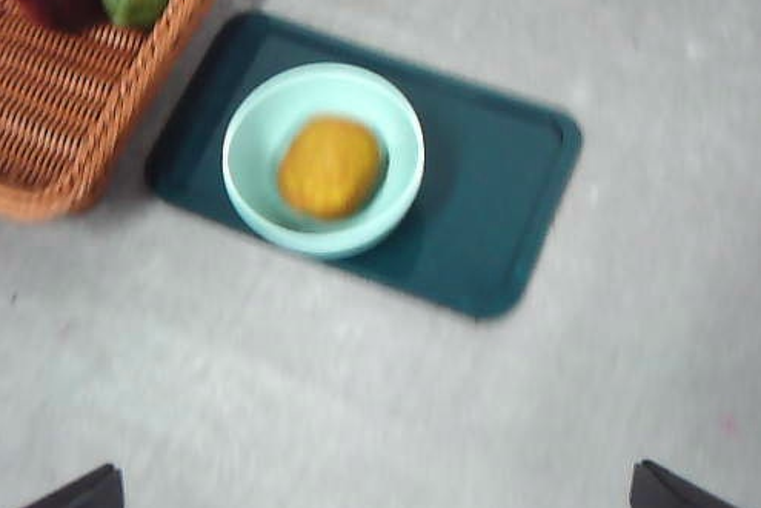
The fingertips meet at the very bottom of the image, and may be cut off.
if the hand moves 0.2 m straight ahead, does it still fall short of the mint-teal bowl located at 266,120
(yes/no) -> yes
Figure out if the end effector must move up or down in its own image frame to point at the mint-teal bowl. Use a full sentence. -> In the wrist camera image, pointing straight at the mint-teal bowl requires the gripper to move up.
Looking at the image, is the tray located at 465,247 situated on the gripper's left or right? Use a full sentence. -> With respect to the fingers, the tray located at 465,247 is located on the right.
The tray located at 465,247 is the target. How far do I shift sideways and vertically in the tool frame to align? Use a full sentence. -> To center the tray located at 465,247 on the tool axis, the gripper moves 0.057 m right and 0.048 m down.
